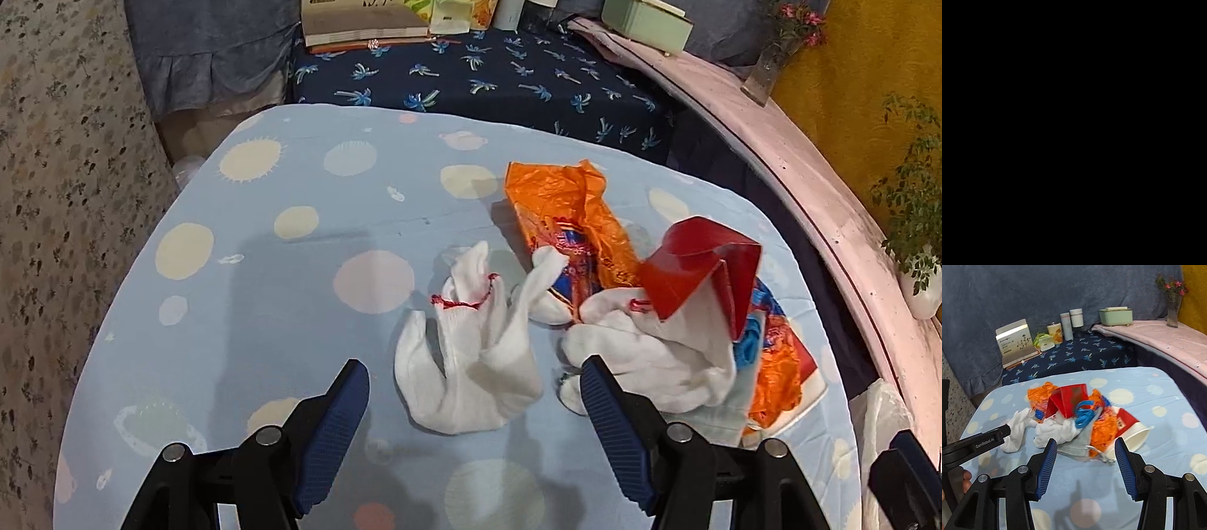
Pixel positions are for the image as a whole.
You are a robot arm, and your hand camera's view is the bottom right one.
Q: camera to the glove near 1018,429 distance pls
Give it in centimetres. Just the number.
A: 27.0
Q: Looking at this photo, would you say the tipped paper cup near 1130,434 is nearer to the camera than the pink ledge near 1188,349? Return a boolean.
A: true
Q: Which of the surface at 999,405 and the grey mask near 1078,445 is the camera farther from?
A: surface at 999,405
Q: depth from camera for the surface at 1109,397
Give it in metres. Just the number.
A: 0.340
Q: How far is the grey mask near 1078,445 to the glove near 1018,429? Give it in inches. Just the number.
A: 5.2
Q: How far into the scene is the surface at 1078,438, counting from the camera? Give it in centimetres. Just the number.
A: 22.7
